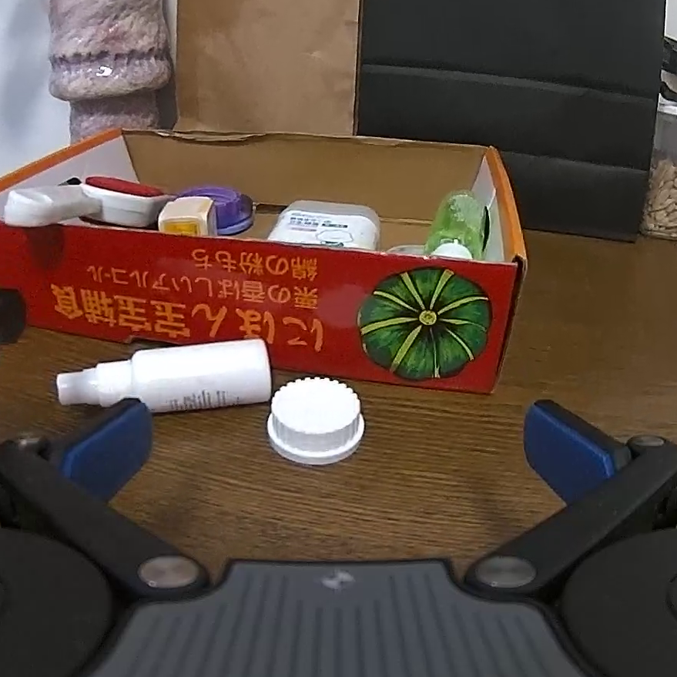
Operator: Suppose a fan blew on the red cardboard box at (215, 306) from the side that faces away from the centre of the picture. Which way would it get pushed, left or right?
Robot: Right
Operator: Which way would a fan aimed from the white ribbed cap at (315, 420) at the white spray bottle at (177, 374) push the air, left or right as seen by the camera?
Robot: Left
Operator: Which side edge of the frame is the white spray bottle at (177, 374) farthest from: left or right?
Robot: Right
